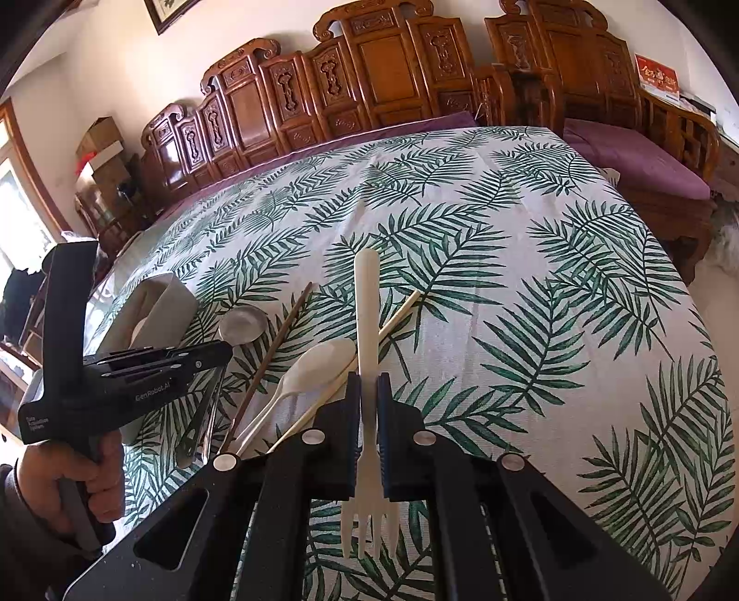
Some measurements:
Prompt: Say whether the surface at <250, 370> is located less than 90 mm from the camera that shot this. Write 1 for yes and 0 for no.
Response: 0

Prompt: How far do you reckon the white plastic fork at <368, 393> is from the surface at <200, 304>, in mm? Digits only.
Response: 284

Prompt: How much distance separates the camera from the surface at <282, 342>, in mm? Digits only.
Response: 227

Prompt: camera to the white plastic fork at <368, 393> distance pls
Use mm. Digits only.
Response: 119

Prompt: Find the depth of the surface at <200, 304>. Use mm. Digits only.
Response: 308

